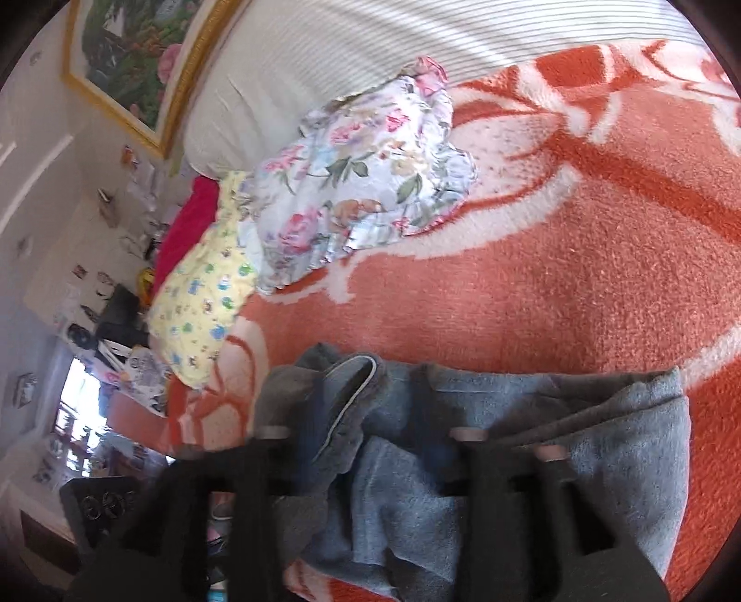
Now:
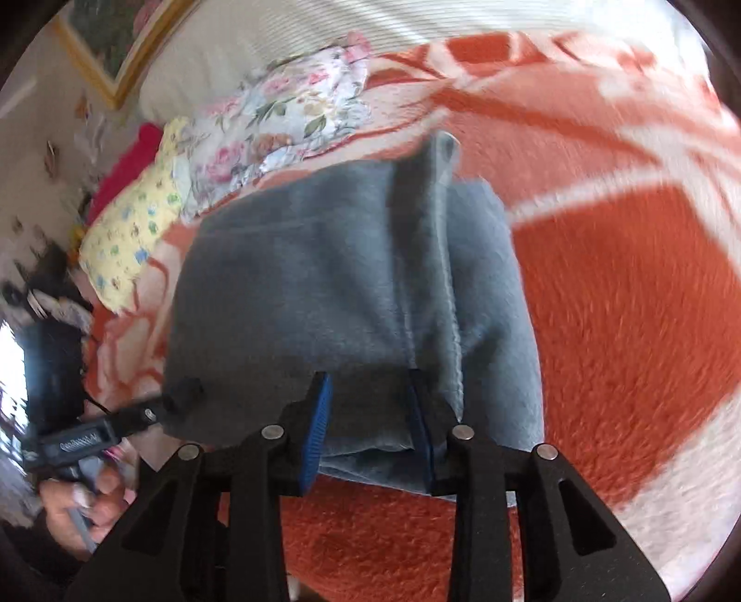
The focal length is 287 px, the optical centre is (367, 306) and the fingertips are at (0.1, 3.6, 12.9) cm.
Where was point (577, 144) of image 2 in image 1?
[734, 252]
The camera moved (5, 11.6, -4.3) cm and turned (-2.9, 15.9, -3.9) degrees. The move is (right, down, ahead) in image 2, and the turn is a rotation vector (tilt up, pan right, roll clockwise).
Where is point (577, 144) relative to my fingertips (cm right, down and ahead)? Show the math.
Match in image 1: (734, 252)
Lens distortion: too large to triangulate
Depth by eye ≈ 16.9 cm
Right of the camera ≈ 18.4 cm
Down from the camera ≈ -14.3 cm
From the fingertips = (right, down, depth) - fingertips = (18.4, -14.3, 16.9) - (0.1, 3.6, 12.9) = (18.3, -17.9, 4.0) cm
Would closing now pinch that exact spot? no
